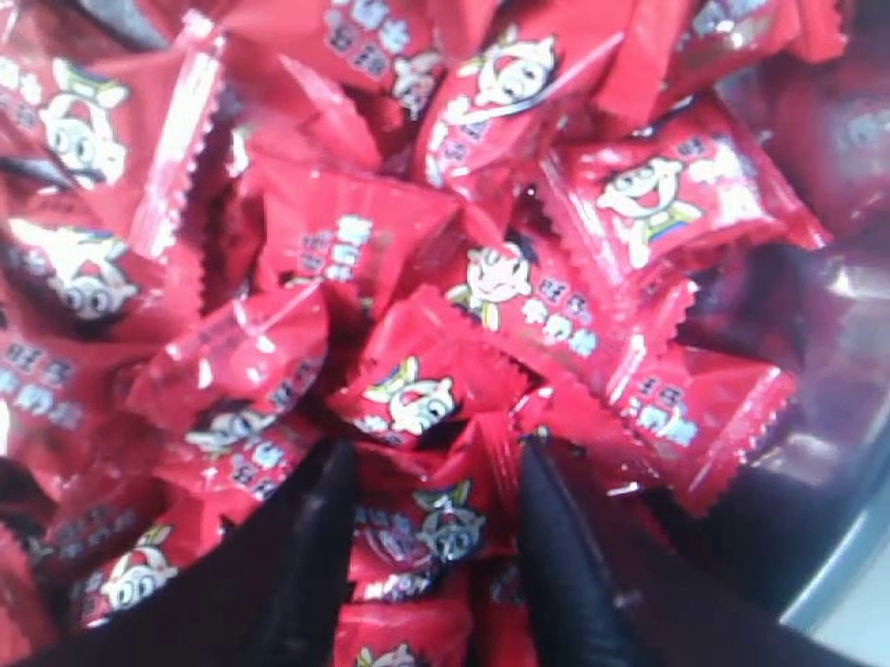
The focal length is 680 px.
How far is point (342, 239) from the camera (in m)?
0.099
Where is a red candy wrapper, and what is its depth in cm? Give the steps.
Position in the image: (242, 367)
Opposite edges: (158, 424), (325, 312)
Apparent span = √((325 − 158)² + (424 − 312)²) = 201 px
Physical span ≈ 3.0 cm
Depth = focal length × physical span / apparent span = 680 × 3.0 / 201 = 10.1 cm
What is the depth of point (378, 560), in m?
0.117
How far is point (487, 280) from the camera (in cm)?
10.8
